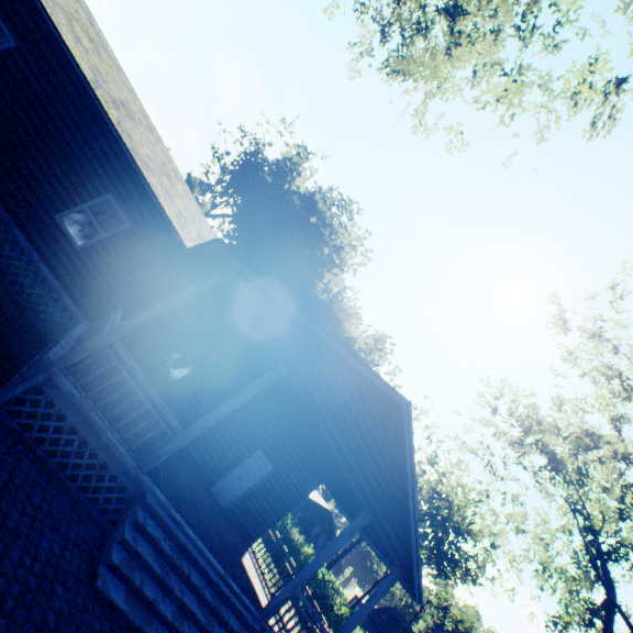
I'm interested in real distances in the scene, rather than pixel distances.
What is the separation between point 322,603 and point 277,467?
1449cm

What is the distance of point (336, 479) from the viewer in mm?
10865

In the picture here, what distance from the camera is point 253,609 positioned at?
8.34 m

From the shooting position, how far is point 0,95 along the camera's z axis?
29.1 feet

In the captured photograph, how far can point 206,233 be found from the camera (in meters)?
14.4

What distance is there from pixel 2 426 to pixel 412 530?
9.54 m

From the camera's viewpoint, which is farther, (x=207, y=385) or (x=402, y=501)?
(x=207, y=385)

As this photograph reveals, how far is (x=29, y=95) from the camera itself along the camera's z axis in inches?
359

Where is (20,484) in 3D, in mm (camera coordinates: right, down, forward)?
(-4391, 2479, 5303)

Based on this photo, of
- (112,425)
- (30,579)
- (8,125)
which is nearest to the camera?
(30,579)

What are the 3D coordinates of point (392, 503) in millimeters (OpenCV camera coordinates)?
(2142, 5238, 10001)

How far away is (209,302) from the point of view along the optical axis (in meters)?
11.9

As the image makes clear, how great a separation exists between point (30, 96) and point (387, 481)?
1407 cm

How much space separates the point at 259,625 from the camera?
8372 millimetres

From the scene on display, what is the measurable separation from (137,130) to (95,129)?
1.69 metres

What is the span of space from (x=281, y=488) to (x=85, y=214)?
656 inches

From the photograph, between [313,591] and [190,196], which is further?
[313,591]

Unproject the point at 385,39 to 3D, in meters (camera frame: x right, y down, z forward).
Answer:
(2.84, -11.46, 14.17)

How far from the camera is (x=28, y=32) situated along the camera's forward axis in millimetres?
8940

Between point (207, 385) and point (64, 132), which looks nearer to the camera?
point (64, 132)

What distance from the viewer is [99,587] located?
531 centimetres

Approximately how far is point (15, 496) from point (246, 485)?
9.26m

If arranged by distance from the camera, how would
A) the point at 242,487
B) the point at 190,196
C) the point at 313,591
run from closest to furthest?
the point at 242,487, the point at 190,196, the point at 313,591
